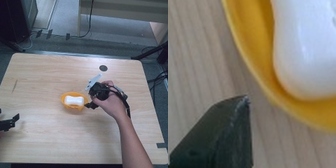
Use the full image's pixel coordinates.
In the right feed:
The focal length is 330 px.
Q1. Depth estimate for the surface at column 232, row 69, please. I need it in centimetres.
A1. about 18.6cm

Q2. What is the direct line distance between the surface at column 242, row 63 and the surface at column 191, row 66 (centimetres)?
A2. about 2.7cm

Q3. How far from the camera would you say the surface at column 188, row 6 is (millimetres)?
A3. about 200mm

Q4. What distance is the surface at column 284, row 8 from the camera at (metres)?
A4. about 0.129m

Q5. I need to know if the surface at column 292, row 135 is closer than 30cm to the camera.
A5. yes

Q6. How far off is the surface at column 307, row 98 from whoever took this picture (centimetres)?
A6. about 12.6cm

